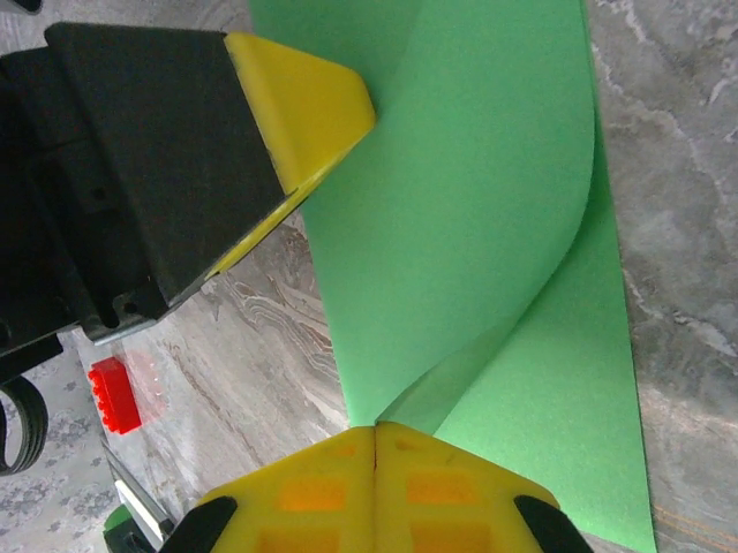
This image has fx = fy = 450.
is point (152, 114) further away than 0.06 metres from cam Yes
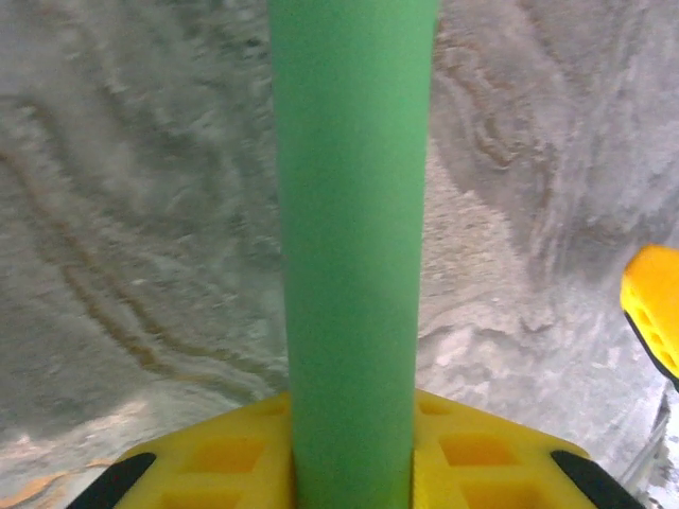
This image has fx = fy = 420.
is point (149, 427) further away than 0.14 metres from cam No
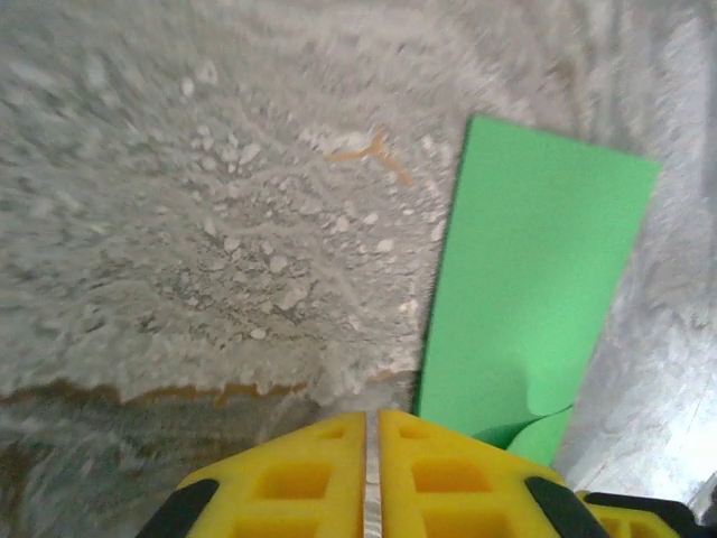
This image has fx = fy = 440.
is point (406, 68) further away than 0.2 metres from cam No
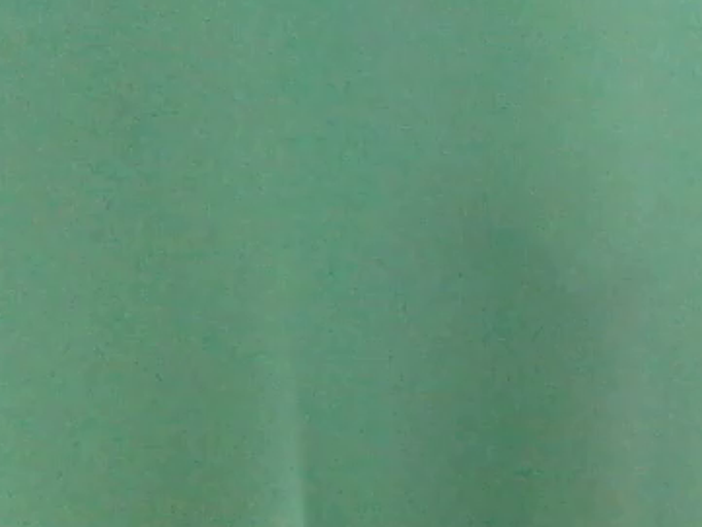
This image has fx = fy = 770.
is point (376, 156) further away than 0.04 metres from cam Yes
